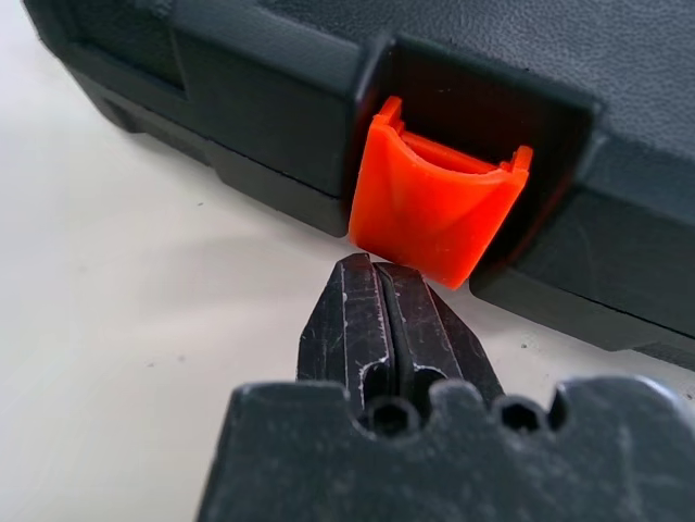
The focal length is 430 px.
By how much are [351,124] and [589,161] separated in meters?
0.04

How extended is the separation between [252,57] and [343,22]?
0.01 metres

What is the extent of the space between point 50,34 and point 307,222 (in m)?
0.07

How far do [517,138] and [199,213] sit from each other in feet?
0.29

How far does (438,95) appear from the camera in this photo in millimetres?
69

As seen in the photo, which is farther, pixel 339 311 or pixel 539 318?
pixel 539 318

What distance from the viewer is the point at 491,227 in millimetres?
71

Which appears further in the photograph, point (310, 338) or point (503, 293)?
point (503, 293)

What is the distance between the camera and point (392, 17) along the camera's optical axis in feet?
0.22

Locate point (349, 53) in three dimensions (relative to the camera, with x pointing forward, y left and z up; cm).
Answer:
(6.5, -0.1, 3.1)

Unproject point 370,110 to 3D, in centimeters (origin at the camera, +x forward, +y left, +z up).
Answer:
(7.1, -0.5, 2.5)

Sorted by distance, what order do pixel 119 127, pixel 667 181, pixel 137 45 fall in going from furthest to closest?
pixel 119 127 → pixel 137 45 → pixel 667 181

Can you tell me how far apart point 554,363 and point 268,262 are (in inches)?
3.05

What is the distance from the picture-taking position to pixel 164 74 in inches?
3.48

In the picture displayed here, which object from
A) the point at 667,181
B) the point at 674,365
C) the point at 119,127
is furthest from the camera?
the point at 119,127

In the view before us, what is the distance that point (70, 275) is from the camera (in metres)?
0.12

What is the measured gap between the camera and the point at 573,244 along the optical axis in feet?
0.24

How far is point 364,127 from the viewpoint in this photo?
73 mm

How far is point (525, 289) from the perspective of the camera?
8.9 centimetres

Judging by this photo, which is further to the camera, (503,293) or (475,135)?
(503,293)

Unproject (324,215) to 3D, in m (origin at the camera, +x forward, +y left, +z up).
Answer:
(0.101, 0.004, 0.010)

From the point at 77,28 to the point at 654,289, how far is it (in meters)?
0.12

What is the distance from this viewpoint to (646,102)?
0.202 feet
